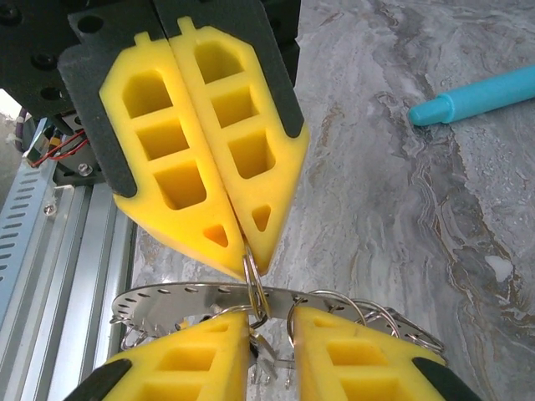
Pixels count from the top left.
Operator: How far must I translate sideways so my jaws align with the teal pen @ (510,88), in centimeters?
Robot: Right: 24.4 cm
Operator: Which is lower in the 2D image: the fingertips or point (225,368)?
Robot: Point (225,368)
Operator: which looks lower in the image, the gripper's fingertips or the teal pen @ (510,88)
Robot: The gripper's fingertips
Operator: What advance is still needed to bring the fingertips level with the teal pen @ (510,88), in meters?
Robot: About 0.274 m
